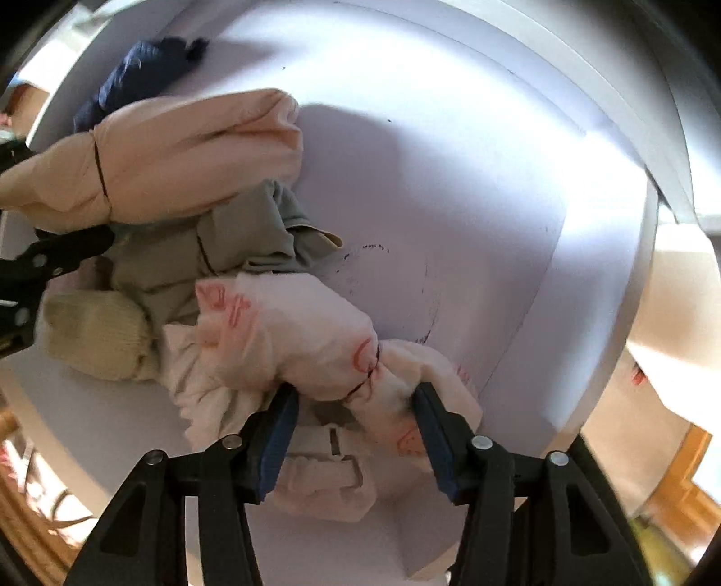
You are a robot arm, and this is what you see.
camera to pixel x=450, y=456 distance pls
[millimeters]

65

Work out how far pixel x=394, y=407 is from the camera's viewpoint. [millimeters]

98

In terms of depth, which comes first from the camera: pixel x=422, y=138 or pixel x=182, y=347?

pixel x=182, y=347

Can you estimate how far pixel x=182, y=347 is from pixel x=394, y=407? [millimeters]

93

